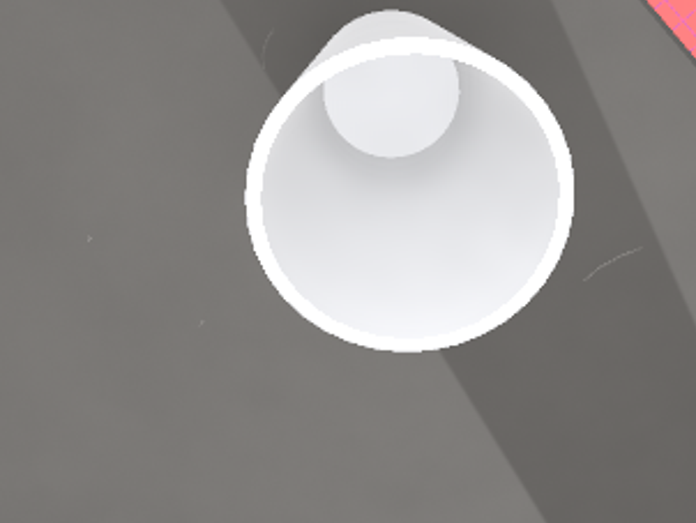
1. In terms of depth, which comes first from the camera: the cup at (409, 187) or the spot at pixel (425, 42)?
spot at pixel (425, 42)
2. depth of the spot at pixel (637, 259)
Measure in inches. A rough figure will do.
13
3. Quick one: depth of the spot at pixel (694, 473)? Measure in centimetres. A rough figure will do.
37
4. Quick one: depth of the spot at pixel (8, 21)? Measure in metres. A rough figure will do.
0.31
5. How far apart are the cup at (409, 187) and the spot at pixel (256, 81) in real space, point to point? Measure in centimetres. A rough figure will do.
6
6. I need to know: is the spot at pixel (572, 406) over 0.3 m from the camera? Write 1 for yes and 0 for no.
1
